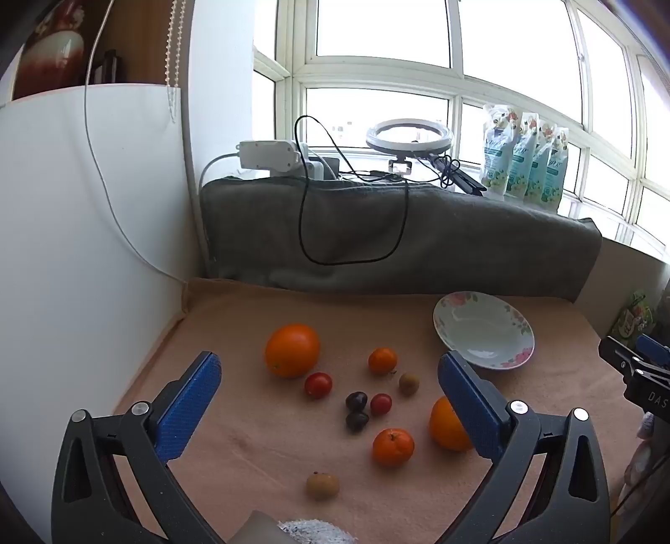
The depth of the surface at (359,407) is 261mm.
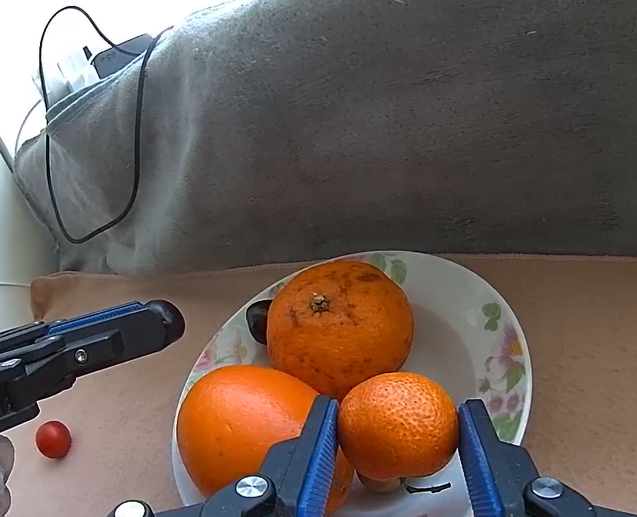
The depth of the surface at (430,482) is 138mm.
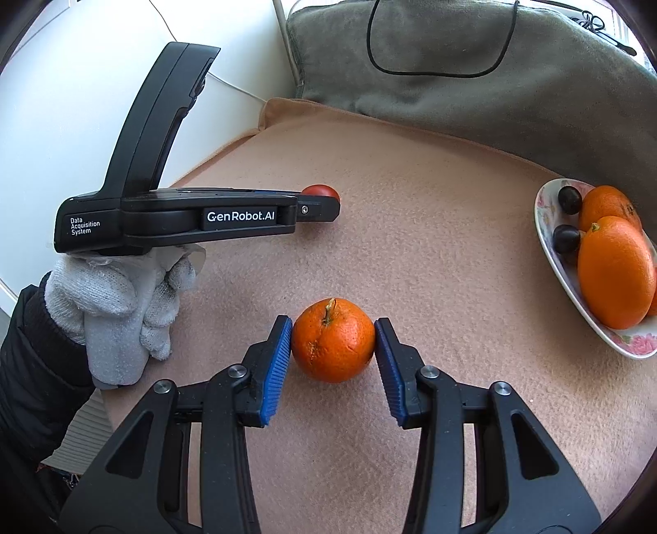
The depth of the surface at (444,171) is 226mm.
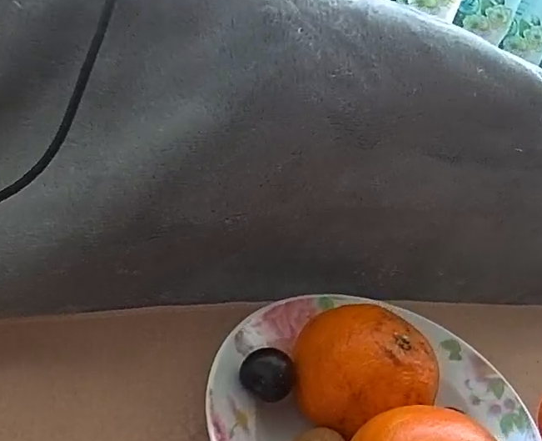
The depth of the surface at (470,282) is 348mm.
